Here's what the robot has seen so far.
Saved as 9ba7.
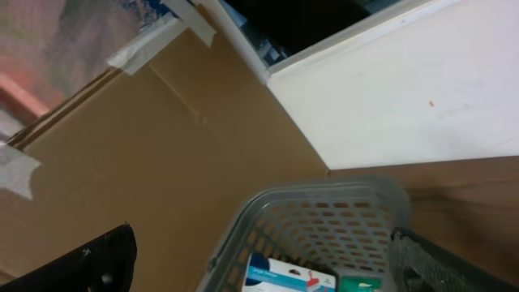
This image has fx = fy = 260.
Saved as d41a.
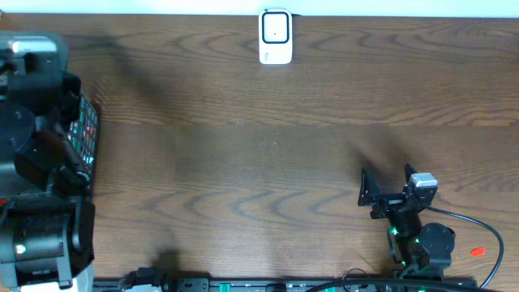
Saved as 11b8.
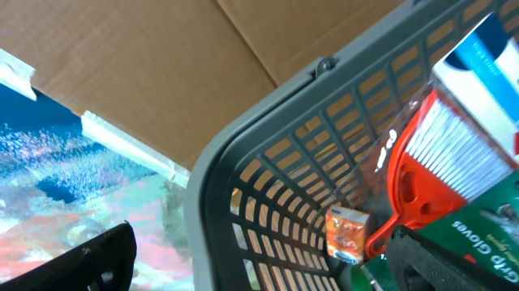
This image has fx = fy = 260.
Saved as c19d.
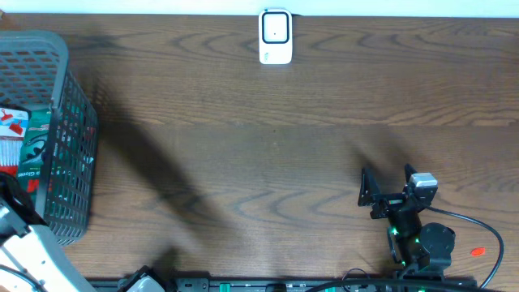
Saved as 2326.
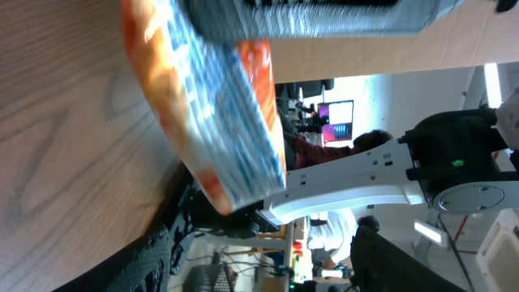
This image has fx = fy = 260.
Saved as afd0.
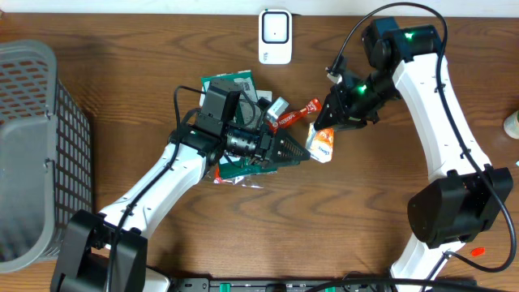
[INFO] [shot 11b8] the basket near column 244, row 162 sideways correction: left: 16 mm
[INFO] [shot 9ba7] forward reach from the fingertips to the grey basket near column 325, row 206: 281 mm
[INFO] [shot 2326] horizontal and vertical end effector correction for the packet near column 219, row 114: left: 11 mm; up: 46 mm
